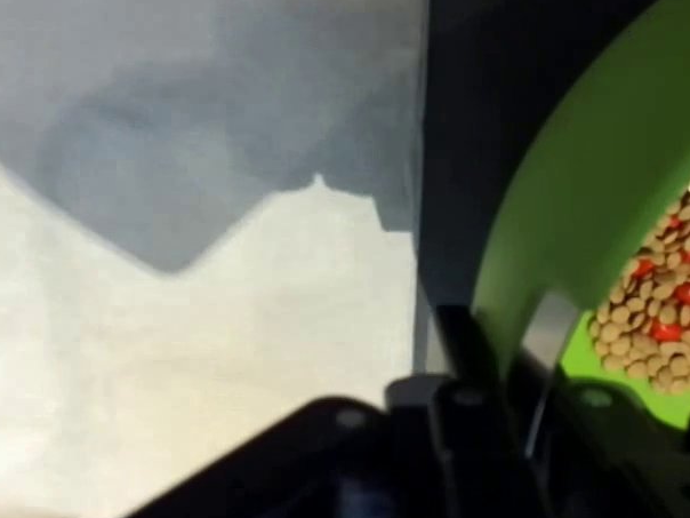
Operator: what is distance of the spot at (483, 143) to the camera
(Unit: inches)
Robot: Around 8.6 in.
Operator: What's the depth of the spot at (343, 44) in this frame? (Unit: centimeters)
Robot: Around 20.4 cm.
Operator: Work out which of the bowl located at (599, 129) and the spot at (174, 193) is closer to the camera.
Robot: The bowl located at (599, 129).
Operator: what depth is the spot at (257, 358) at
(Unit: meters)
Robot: Around 0.239 m.
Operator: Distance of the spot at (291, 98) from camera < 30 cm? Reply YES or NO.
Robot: YES.
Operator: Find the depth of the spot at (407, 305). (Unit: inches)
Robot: Around 9.4 in.
